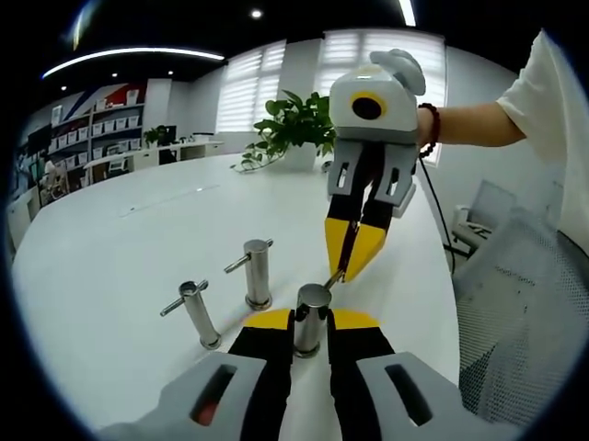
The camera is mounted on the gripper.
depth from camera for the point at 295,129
69.9 cm.
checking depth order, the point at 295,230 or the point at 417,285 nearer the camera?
The point at 417,285.
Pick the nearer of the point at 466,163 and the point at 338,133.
The point at 338,133.
